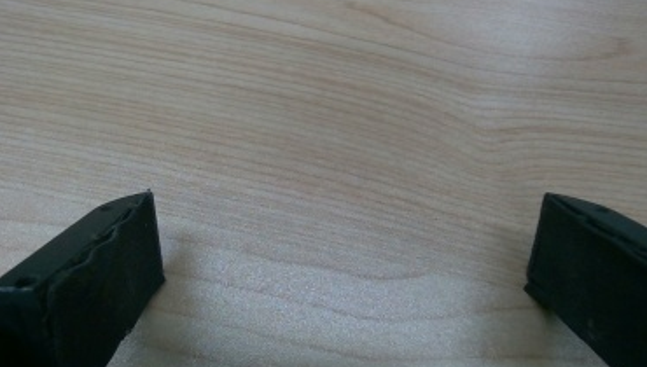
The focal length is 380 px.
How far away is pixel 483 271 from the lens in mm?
98

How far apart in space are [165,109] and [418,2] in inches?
3.91

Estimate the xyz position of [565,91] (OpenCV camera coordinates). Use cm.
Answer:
(7.9, -3.0, 12.5)

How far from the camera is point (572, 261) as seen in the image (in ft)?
0.244

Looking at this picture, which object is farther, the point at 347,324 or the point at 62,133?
the point at 62,133

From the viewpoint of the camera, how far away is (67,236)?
0.062 metres

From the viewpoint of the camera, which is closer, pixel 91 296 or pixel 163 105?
pixel 91 296

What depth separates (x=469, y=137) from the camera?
116 mm

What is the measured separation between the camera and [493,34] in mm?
136

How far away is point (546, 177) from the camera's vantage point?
11.1 centimetres

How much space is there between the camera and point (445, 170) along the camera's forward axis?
0.363 ft

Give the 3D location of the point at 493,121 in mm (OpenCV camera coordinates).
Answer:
(53, -19, 119)

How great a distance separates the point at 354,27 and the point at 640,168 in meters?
0.099

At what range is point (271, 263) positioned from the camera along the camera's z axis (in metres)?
0.097

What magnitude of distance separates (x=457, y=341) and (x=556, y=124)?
7.5 cm

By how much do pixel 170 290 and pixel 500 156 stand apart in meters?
0.099

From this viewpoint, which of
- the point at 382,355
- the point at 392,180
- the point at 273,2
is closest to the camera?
the point at 382,355

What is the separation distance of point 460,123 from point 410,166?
0.023 metres

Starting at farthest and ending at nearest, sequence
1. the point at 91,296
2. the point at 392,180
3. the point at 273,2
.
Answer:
the point at 273,2 → the point at 392,180 → the point at 91,296

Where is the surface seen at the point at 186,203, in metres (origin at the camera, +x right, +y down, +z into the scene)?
(-0.038, 0.006, 0.103)

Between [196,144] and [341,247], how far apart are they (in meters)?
0.053

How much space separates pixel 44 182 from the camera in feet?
0.344
